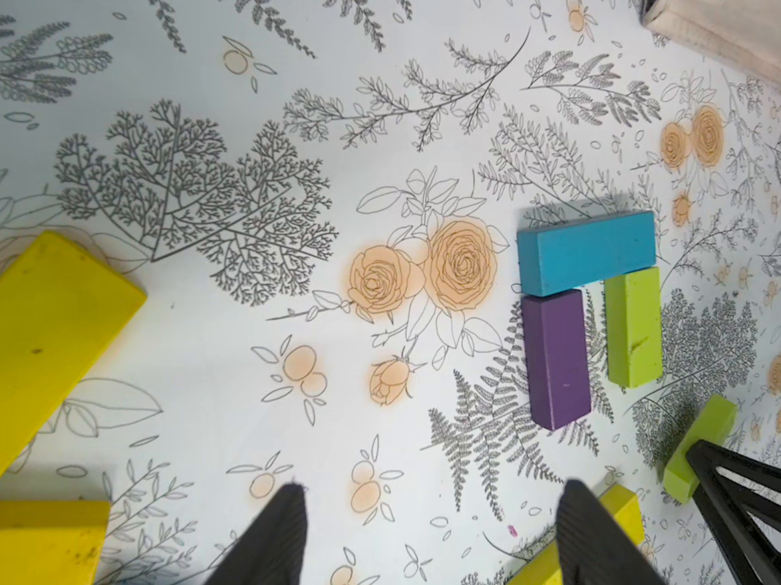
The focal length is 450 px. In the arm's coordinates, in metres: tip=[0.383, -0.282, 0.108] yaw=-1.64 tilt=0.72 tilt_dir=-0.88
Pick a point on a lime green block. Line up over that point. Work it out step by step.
Lime green block: at (633, 308)
Spot straight below the gripper: (301, 395)
Gap right in the image ≈ 0.177 m
Gap up in the image ≈ 0.021 m
Image right, in the arm's axes = (cos(yaw), sin(yaw)) = (cos(-1.64), sin(-1.64)) = (-0.069, -0.998)
Image up, in the arm's axes = (-sin(yaw), cos(yaw)) = (0.998, -0.069)
Move = gap right × image right + gap up × image up = 0.177 × (-0.069, -0.998) + 0.021 × (0.998, -0.069) = (0.009, -0.178) m
Goal = tip + move = (0.383, -0.282) + (0.009, -0.178) = (0.392, -0.460) m
Length of the move = √(0.009² + (-0.178)²) = 0.178 m
Lined up already (within 0.02 m)? 0.178 ≥ 0.02, so no
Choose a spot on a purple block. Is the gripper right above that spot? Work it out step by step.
Purple block: at (549, 314)
Spot straight below the gripper: (301, 395)
Gap right in the image ≈ 0.113 m
Gap up in the image ≈ 0.023 m
Image right, in the arm's axes = (cos(yaw), sin(yaw)) = (cos(-1.64), sin(-1.64)) = (-0.069, -0.998)
Image up, in the arm's axes = (-sin(yaw), cos(yaw)) = (0.998, -0.069)
Move = gap right × image right + gap up × image up = 0.113 × (-0.069, -0.998) + 0.023 × (0.998, -0.069) = (0.015, -0.114) m
Goal = tip + move = (0.383, -0.282) + (0.015, -0.114) = (0.398, -0.396) m
Length of the move = √(0.015² + (-0.114)²) = 0.115 m
Lined up (within 0.02 m)? 0.115 ≥ 0.02, so no
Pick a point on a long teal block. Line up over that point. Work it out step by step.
Long teal block: at (580, 253)
Spot straight below the gripper: (301, 395)
Gap right in the image ≈ 0.133 m
Gap up in the image ≈ 0.049 m
Image right, in the arm's axes = (cos(yaw), sin(yaw)) = (cos(-1.64), sin(-1.64)) = (-0.069, -0.998)
Image up, in the arm's axes = (-sin(yaw), cos(yaw)) = (0.998, -0.069)
Move = gap right × image right + gap up × image up = 0.133 × (-0.069, -0.998) + 0.049 × (0.998, -0.069) = (0.040, -0.136) m
Goal = tip + move = (0.383, -0.282) + (0.040, -0.136) = (0.423, -0.418) m
Length of the move = √(0.040² + (-0.136)²) = 0.142 m
Lined up already (within 0.02 m)? 0.142 ≥ 0.02, so no
